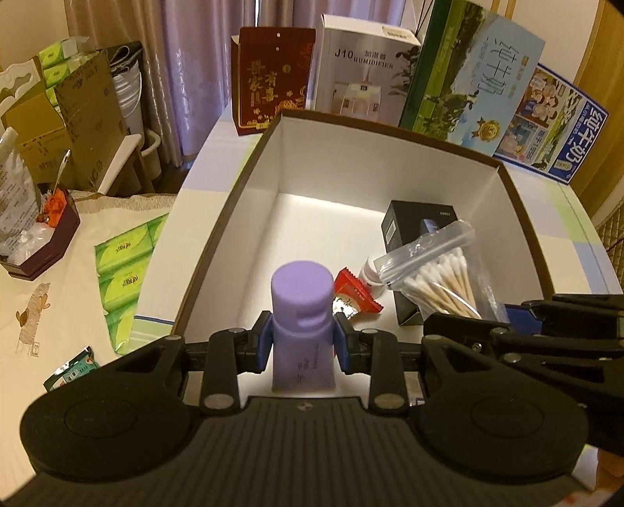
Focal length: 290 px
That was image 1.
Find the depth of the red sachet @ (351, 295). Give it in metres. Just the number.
0.245
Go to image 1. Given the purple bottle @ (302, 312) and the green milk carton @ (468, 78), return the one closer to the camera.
purple bottle
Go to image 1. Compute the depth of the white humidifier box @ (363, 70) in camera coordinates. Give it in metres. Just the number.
0.334
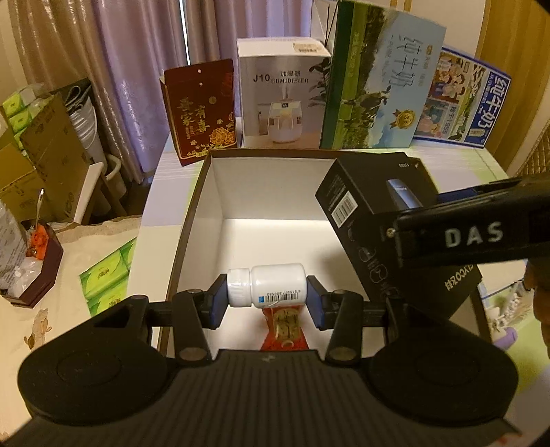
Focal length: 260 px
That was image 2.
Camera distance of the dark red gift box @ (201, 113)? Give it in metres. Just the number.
0.362
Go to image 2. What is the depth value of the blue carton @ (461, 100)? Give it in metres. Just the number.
0.393
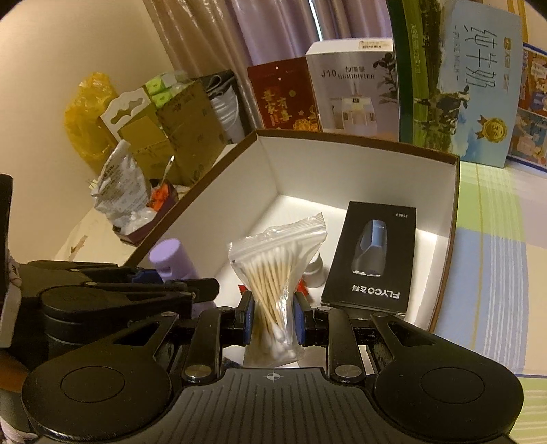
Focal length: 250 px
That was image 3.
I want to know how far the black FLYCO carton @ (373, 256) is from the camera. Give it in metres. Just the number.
0.229
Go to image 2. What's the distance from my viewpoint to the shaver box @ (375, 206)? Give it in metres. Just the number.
0.149
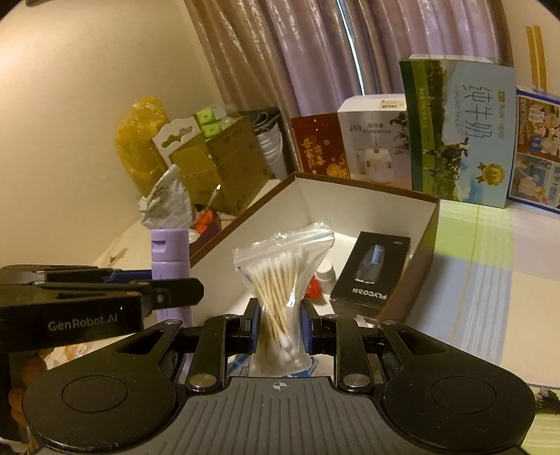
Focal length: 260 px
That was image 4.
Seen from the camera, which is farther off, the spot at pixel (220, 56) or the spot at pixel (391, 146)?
spot at pixel (220, 56)
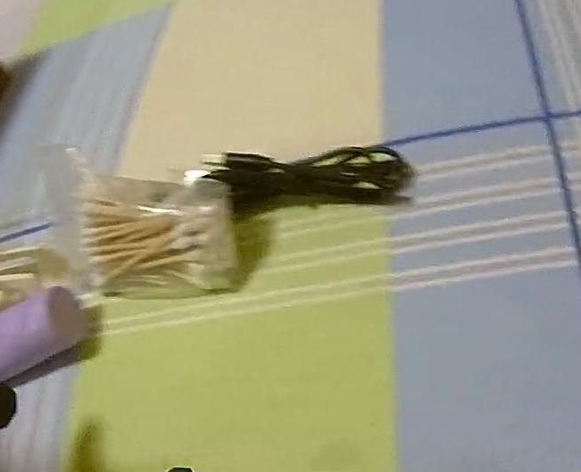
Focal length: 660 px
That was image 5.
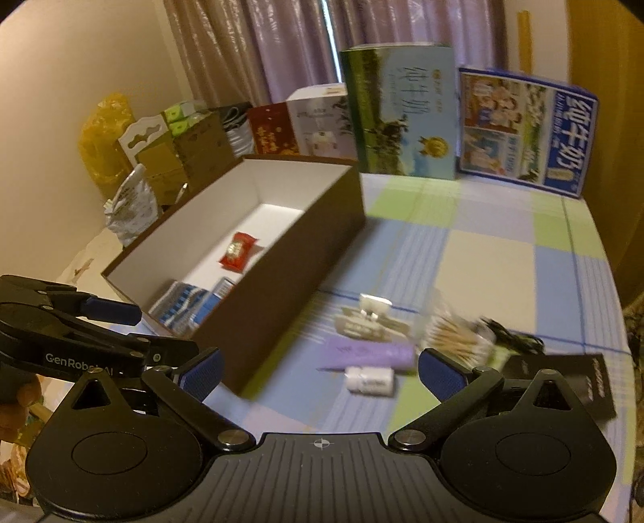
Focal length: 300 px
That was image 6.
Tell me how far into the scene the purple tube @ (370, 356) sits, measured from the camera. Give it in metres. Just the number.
0.308
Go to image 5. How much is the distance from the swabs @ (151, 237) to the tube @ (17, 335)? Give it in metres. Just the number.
0.078
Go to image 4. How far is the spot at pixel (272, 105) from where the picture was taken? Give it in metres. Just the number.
1.522
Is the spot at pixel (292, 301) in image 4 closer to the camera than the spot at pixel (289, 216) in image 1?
yes
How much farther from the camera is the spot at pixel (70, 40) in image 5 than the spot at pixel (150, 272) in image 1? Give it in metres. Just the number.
0.199
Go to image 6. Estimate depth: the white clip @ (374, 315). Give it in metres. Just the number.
0.319
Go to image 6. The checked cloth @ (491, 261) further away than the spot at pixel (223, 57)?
no
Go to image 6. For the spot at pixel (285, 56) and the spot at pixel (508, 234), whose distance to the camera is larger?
spot at pixel (285, 56)
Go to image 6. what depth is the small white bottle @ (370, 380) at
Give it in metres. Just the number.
0.284
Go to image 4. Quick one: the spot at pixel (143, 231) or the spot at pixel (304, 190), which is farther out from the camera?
spot at pixel (143, 231)
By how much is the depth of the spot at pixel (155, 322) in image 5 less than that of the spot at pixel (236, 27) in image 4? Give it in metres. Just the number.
0.936
